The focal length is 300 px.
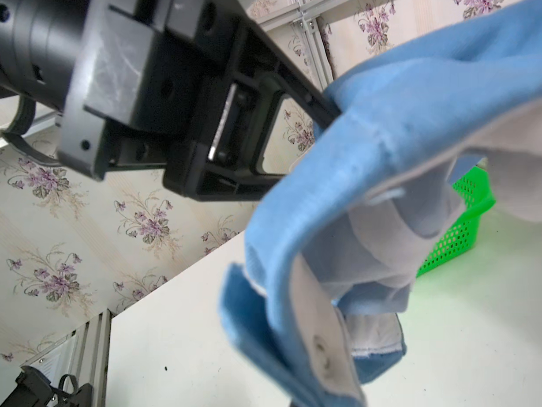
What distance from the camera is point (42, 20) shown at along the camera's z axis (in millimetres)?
122

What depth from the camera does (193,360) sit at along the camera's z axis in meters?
0.51

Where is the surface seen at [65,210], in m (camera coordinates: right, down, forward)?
(-0.420, 0.015, 0.699)

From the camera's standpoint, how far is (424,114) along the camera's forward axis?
6.3 cm

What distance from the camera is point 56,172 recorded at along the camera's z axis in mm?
678

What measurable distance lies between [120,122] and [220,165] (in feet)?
0.12

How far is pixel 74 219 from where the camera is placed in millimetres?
708

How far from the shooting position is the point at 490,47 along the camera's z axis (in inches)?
3.64

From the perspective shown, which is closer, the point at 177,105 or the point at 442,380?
the point at 177,105

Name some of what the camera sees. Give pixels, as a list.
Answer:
- back strap [304,336]

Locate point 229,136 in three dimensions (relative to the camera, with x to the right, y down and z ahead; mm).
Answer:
(-15, -24, 120)

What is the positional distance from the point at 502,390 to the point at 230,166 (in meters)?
0.35

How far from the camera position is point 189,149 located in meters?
0.12

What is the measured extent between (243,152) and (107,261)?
0.73m

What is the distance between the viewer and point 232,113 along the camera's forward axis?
0.12 metres

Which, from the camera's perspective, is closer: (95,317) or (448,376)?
(448,376)

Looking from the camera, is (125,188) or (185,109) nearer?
(185,109)

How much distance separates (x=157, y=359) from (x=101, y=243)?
309 mm
